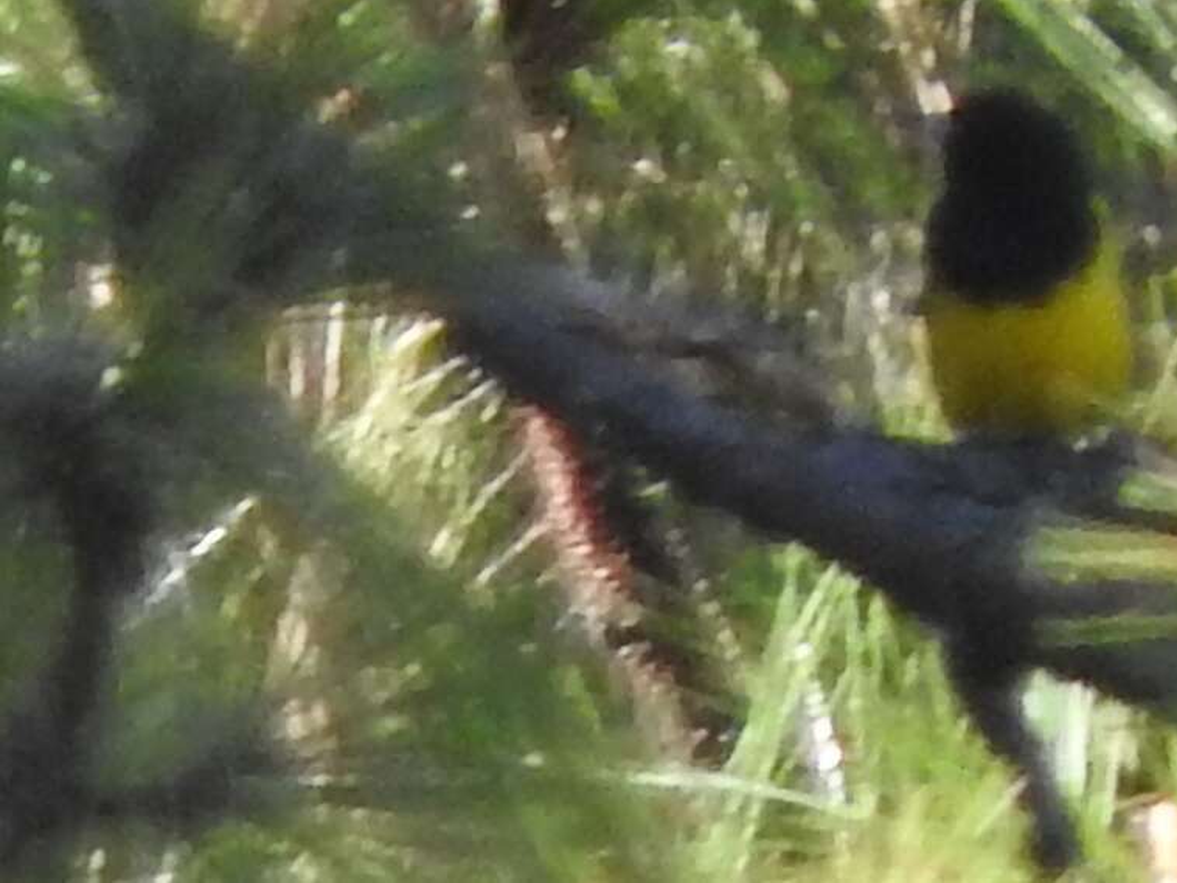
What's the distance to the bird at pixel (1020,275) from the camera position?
1226 millimeters
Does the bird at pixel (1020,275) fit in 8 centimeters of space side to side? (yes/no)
yes
